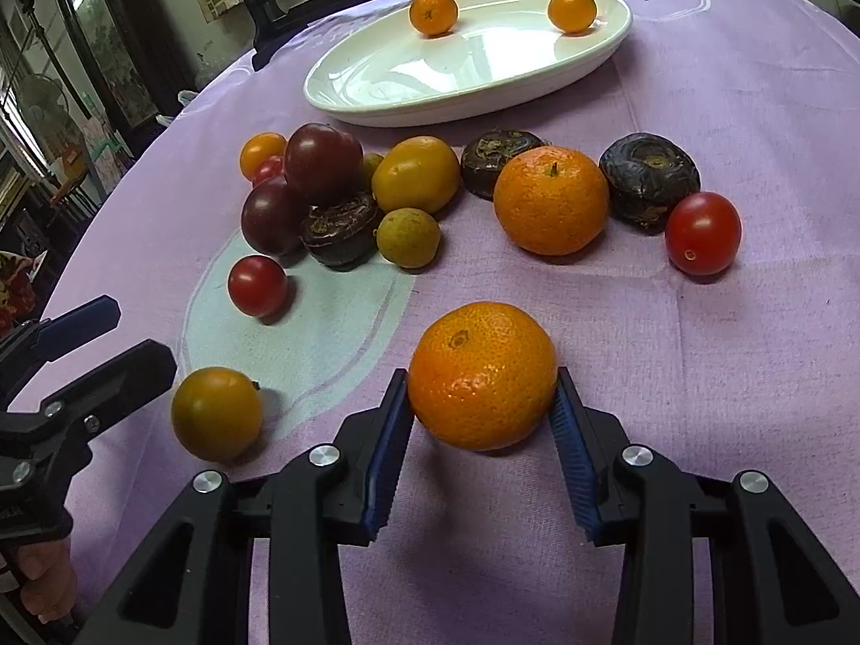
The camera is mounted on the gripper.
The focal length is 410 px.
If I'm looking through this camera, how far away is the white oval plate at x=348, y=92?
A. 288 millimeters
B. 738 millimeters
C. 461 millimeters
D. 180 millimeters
A. 288 millimeters
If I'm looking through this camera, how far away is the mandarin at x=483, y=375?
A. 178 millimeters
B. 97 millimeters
B. 97 millimeters
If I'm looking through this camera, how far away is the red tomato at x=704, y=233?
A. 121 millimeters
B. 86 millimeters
A. 121 millimeters
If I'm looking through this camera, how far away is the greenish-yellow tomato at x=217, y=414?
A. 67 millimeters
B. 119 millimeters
B. 119 millimeters
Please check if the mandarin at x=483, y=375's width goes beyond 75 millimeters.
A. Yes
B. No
B. No
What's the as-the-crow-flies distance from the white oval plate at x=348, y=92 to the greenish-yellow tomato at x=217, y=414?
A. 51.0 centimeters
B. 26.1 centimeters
B. 26.1 centimeters
